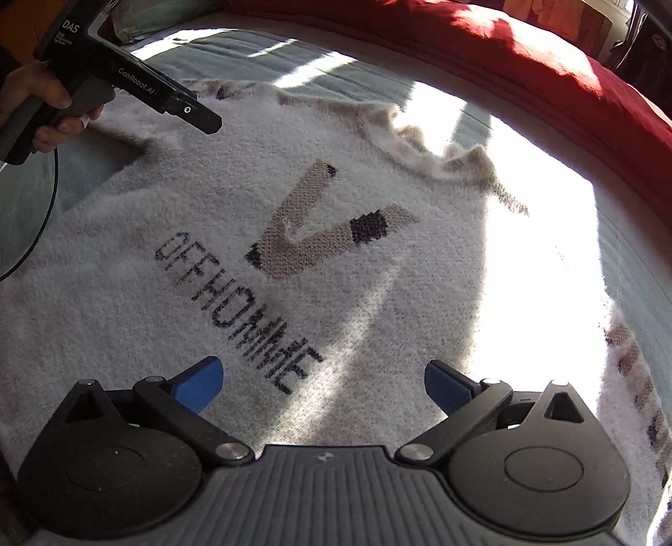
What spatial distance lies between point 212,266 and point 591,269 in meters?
0.339

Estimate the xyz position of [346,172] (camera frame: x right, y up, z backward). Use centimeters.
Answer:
(2.0, 10.7, -27.3)

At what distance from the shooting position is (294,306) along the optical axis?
208 millimetres

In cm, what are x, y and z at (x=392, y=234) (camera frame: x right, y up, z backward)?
(5.3, 4.3, -23.9)

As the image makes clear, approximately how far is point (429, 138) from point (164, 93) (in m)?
0.276

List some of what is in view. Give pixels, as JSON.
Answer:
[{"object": "thin cable", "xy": [39, 233]}]

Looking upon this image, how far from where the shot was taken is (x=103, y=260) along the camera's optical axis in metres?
0.221

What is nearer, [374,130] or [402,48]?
[374,130]

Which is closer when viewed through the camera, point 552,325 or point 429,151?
point 552,325

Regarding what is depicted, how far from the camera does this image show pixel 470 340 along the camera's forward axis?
19.7cm

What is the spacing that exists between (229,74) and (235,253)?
390 millimetres

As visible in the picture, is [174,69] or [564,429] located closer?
[564,429]

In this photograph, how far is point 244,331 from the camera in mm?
199

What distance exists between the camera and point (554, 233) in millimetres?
261

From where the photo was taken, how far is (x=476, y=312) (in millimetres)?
208

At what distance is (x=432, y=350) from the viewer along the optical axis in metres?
0.195

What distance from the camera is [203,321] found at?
0.201 metres

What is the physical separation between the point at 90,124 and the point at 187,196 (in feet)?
1.035
